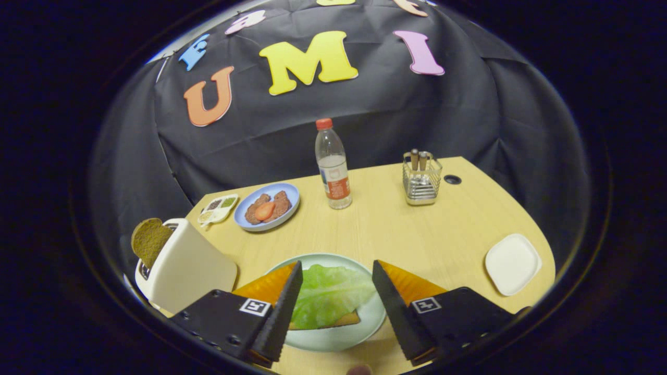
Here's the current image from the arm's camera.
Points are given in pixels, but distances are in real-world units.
**Question:** Distance from the point at [384, 140] to the point at [447, 146]?
**Answer:** 334 millimetres

**Question:** What's the as-the-crow-flies distance from the point at [352, 66] to the point at [229, 120]?
**Answer:** 598 millimetres

**Question:** Of the point at [447, 146] and the point at [246, 260], is the latter farther from the camera?
**Answer:** No

**Question:** What's the length of the vector from the point at [246, 260] to the point at [414, 265]?
**Answer:** 347 millimetres

**Question:** Range to the point at [352, 66]?
**Answer:** 475 millimetres

**Question:** From where this photo was taken, how far away is the point at [223, 269]?
**Answer:** 224 millimetres

**Question:** The point at [229, 120] is how far from the camera?
**Answer:** 582 millimetres

**Question:** How far is the point at [414, 265] from where the picture was taken?
**Answer:** 238 millimetres

